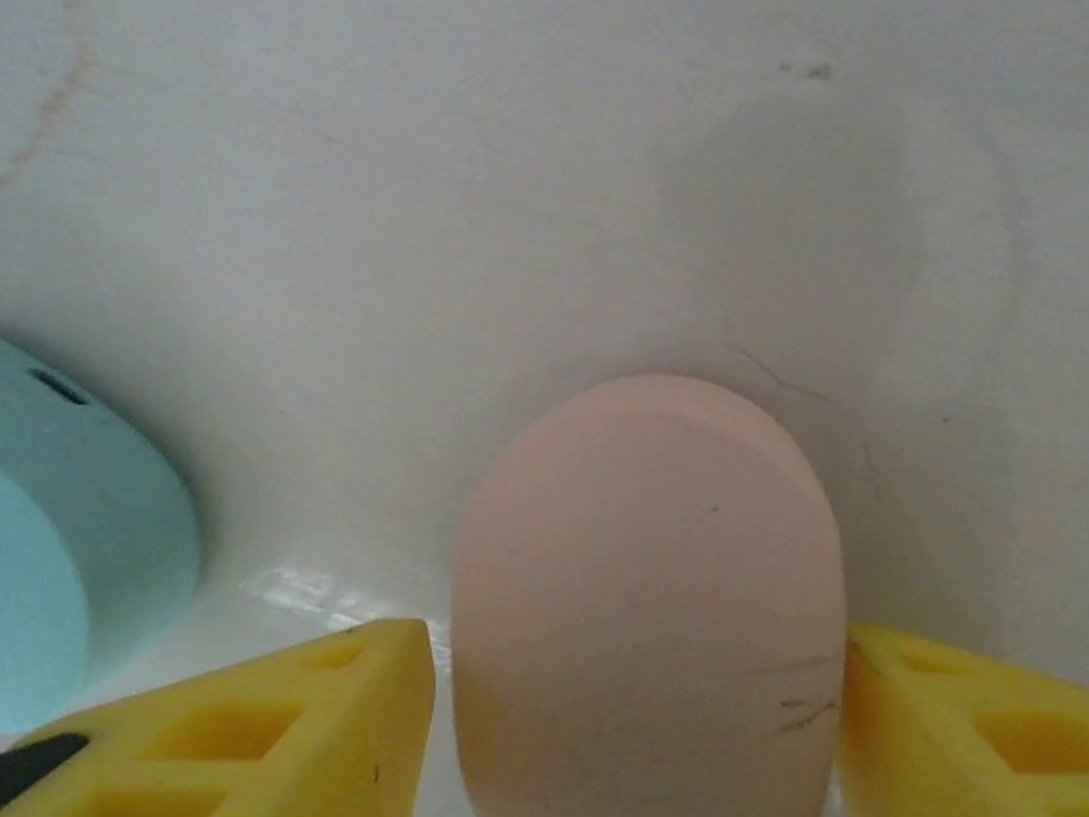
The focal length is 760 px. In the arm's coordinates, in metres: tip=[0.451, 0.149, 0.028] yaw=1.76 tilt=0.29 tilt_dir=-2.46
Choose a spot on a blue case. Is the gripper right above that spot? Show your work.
Blue case: pixel (78, 561)
Where the gripper would land: (629, 657)
Offset right in the picture ≈ -0.063 m
Offset up in the picture ≈ 0.014 m
Picture right, in the arm's axes = (cos(yaw), sin(yaw)) = (cos(1.76), sin(1.76)) = (-0.188, 0.982)
Picture up, in the arm's axes = (-sin(yaw), cos(yaw)) = (-0.982, -0.188)
Move = offset right × picture right + offset up × picture up = -0.063 × (-0.188, 0.982) + 0.014 × (-0.982, -0.188) = (-0.002, -0.064) m
Target = tip + move = (0.451, 0.149) + (-0.002, -0.064) = (0.449, 0.085) m
Length of the move = √((-0.002)² + (-0.064)²) = 0.064 m
Lined up (within 0.02 m)? 0.064 ≥ 0.02, so no
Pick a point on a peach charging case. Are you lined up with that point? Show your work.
Peach charging case: pixel (652, 598)
Where the gripper would land: (629, 657)
Offset right in the picture ≈ 0.004 m
Offset up in the picture ≈ 0.017 m
Picture right, in the arm's axes = (cos(yaw), sin(yaw)) = (cos(1.76), sin(1.76)) = (-0.188, 0.982)
Picture up, in the arm's axes = (-sin(yaw), cos(yaw)) = (-0.982, -0.188)
Move = offset right × picture right + offset up × picture up = 0.004 × (-0.188, 0.982) + 0.017 × (-0.982, -0.188) = (-0.017, 0.001) m
Target = tip + move = (0.451, 0.149) + (-0.017, 0.001) = (0.434, 0.150) m
Length of the move = √((-0.017)² + 0.001²) = 0.017 m
Lined up (within 0.02 m)? 0.017 < 0.02, so yes
